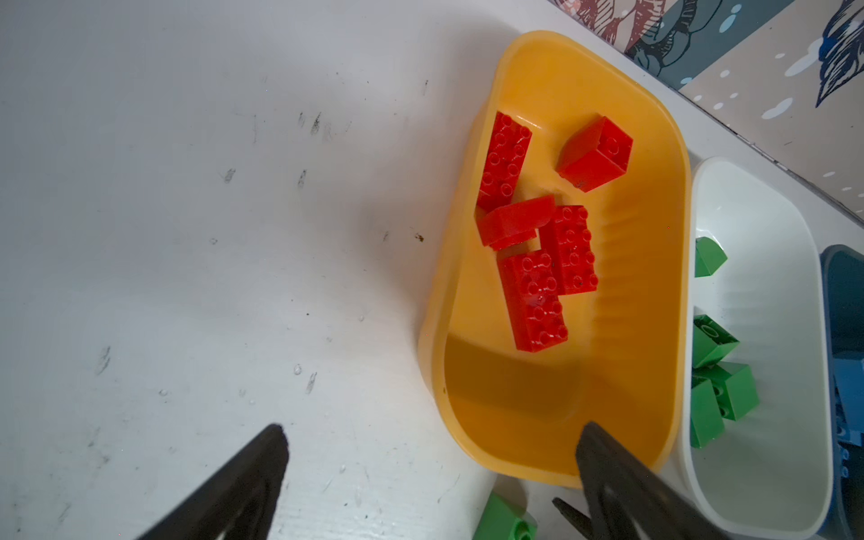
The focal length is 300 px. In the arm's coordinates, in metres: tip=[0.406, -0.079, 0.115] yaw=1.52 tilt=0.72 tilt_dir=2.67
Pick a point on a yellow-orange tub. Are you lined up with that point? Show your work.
Yellow-orange tub: at (644, 280)
Spot straight below the gripper: (371, 381)
Gap right in the image ≈ 0.189 m
Gap up in the image ≈ 0.061 m
Image right, in the arm's axes = (cos(yaw), sin(yaw)) = (cos(1.52), sin(1.52)) = (0.051, 0.999)
Image up, in the arm's axes = (-sin(yaw), cos(yaw)) = (-0.999, 0.051)
Move = gap right × image right + gap up × image up = 0.189 × (0.051, 0.999) + 0.061 × (-0.999, 0.051) = (-0.051, 0.192) m
Target = tip + move = (0.406, -0.079) + (-0.051, 0.192) = (0.355, 0.113) m
Distance to move = √((-0.051)² + 0.192²) = 0.199 m
Lined up (within 0.02 m)? 0.199 ≥ 0.02, so no
